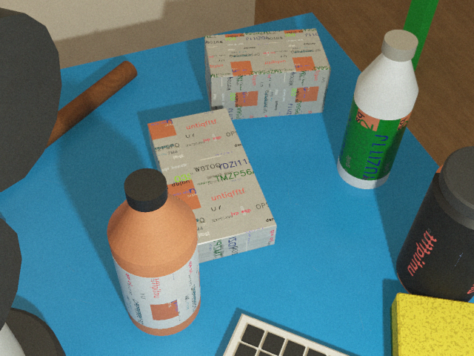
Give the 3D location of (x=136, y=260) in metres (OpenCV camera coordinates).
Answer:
(-0.074, 0.061, 0.421)

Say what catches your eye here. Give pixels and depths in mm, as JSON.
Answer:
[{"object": "bottle", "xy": [155, 255], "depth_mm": 419}]

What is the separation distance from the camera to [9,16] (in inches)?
11.36

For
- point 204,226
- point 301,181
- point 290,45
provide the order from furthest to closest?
point 290,45
point 301,181
point 204,226

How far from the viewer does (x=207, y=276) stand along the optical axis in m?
0.555

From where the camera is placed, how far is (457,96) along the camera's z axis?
2.025 m

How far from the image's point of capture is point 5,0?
88.3cm

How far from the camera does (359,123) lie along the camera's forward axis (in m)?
0.567

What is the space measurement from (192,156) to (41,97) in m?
0.280

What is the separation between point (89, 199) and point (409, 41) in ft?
1.177

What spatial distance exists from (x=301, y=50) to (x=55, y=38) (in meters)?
0.490

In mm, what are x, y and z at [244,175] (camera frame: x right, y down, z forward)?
(7, -3, 592)

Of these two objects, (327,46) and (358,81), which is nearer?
(358,81)

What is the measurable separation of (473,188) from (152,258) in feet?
0.820

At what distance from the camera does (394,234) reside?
1.939 feet

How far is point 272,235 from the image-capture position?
0.565m

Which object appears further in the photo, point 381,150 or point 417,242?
point 381,150

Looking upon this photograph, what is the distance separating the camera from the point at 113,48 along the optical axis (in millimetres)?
1024
